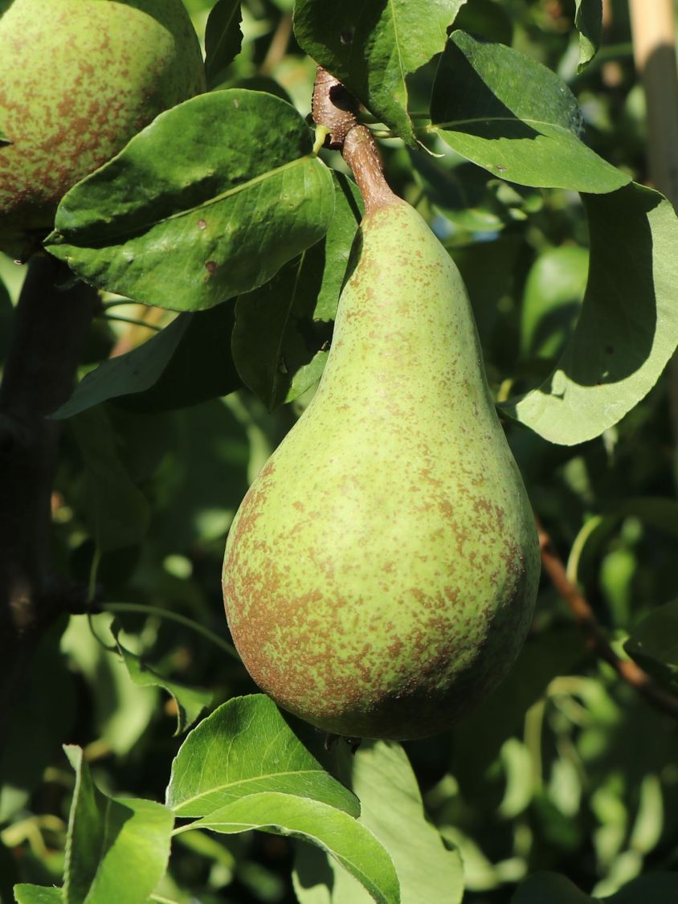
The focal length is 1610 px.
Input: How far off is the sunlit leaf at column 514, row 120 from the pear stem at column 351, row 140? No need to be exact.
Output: about 0.04 metres
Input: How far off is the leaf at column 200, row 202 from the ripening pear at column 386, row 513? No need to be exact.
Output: about 0.08 metres
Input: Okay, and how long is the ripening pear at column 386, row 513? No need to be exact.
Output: about 0.11 metres
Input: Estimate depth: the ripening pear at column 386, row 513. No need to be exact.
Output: about 0.32 metres
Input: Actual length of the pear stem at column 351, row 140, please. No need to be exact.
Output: about 0.04 metres
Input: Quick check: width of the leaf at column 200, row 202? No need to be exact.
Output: about 0.04 metres
